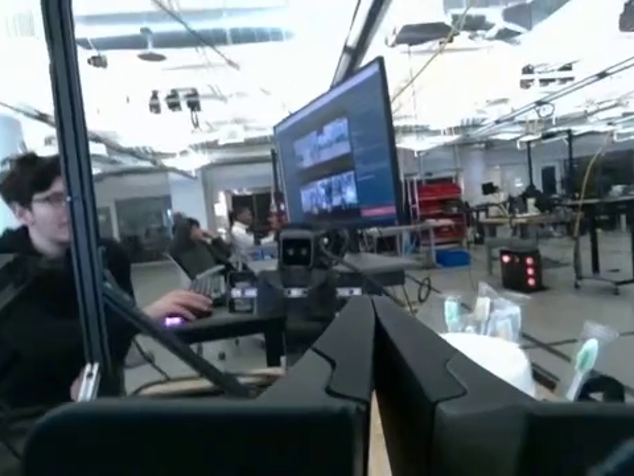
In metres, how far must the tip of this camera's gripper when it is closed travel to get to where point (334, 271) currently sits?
0.471

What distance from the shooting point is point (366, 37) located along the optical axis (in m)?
4.395

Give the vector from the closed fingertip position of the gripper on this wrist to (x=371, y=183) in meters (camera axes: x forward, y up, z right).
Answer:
(1.039, 0.166, 0.134)

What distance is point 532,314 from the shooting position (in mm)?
4116

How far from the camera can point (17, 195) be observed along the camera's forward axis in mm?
1030

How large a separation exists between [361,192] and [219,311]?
51.8cm

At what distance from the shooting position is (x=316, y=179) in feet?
4.562

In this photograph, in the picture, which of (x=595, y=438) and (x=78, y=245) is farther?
(x=78, y=245)

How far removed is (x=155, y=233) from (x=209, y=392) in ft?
15.798

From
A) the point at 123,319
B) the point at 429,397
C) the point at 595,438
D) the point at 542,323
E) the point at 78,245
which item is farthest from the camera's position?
the point at 542,323

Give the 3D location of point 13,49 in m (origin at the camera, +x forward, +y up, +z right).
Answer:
(3.956, 1.710, -2.750)

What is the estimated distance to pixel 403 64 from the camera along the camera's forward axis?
5108mm

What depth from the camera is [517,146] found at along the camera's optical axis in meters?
5.345

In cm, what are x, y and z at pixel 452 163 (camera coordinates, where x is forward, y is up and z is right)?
(537.2, 94.5, 171.9)

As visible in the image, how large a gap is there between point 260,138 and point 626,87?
4.563m

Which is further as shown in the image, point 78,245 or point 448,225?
point 448,225

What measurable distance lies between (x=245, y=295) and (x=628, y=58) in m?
6.369

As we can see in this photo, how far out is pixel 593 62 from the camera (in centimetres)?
517.1

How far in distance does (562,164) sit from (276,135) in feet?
15.737

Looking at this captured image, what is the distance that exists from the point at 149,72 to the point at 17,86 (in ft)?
4.218

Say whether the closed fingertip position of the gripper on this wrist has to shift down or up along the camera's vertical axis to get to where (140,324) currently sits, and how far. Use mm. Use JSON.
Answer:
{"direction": "down", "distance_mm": 124}

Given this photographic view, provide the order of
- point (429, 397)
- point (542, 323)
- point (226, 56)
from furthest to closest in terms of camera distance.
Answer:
point (226, 56)
point (542, 323)
point (429, 397)

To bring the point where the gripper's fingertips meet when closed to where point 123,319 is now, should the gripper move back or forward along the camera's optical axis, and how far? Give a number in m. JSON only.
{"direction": "forward", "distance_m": 0.660}

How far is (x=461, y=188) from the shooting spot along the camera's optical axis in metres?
5.399

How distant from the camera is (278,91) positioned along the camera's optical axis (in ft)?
17.164

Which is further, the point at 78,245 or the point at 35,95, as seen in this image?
the point at 35,95

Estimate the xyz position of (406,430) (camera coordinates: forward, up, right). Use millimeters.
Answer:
(74, -34, 16)
